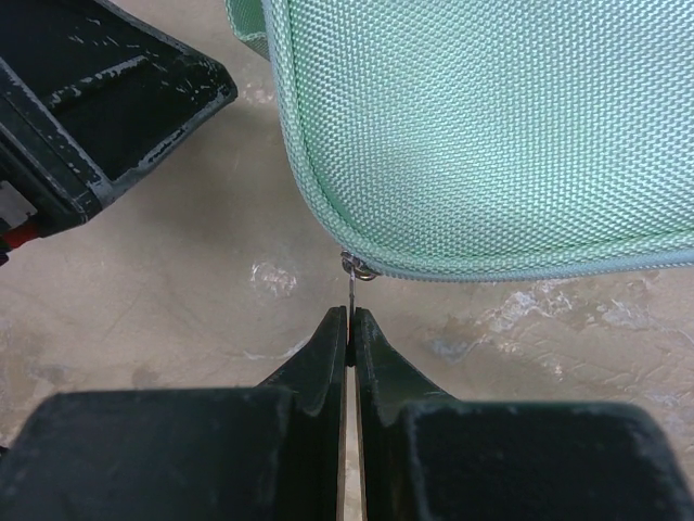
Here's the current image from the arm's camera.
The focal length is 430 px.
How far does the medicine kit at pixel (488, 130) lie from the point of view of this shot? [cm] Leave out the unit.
11.0
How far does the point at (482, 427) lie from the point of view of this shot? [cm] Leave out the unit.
3.2
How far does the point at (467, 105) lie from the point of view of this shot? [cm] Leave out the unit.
10.7
